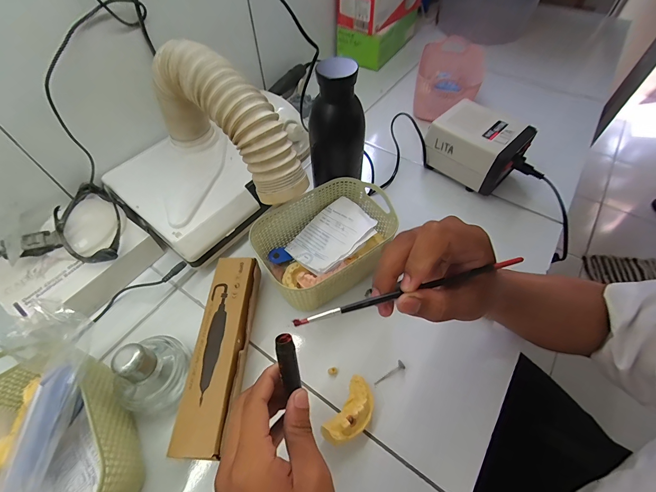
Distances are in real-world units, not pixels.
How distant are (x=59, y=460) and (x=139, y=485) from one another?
0.246 ft

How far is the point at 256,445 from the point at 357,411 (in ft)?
0.43

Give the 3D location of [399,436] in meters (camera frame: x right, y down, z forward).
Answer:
(0.075, 0.200, 0.319)

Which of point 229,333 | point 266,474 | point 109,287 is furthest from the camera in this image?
point 109,287

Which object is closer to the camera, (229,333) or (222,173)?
(229,333)

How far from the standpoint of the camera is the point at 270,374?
0.24 meters

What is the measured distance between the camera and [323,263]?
0.36 meters

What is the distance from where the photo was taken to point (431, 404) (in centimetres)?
33.3

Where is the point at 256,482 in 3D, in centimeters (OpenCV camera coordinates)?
(-4.4, 14.4, 18.6)

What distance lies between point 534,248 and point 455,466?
0.35m

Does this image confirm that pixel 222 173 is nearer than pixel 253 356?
No

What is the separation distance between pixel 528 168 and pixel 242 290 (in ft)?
1.54

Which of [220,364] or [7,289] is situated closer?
[220,364]

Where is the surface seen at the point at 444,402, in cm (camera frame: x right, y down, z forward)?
(12.7, 17.1, 33.3)

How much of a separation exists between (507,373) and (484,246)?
196 mm

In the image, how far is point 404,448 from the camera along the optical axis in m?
0.31

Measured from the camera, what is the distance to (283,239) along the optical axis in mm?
426

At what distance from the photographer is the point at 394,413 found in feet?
1.08

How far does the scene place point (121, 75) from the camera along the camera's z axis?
0.41 m

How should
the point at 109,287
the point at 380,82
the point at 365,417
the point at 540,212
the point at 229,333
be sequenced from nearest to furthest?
the point at 365,417
the point at 229,333
the point at 109,287
the point at 540,212
the point at 380,82

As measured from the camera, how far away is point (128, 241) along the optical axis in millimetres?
408

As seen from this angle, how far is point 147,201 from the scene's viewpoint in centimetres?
41.4

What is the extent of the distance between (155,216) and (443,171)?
1.456 feet
